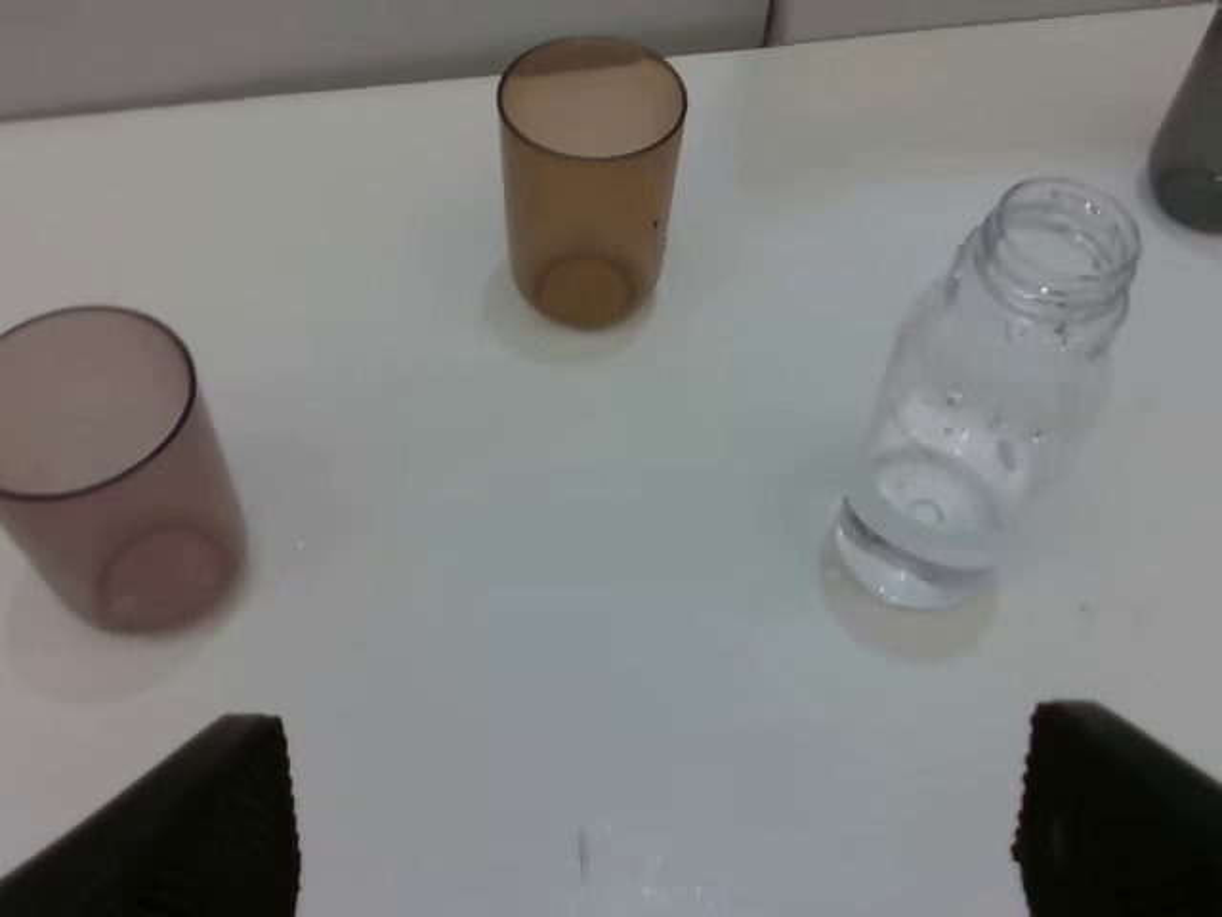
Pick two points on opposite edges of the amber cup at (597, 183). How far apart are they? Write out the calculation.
Actual span ≈ 6.0 cm
Edges: (505, 183), (673, 183)
Span in pixels = 673 - 505 = 168 px
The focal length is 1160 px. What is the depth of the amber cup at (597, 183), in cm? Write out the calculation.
Depth = focal length * actual span / span in pixels = 1160 * 6.0 / 168 = 41.4 cm
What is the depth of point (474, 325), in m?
0.45
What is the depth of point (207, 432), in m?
0.32
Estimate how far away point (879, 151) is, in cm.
51.8
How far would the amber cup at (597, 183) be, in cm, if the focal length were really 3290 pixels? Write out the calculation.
Depth = focal length * actual span / span in pixels = 3290 * 6.0 / 168 = 117.5 cm
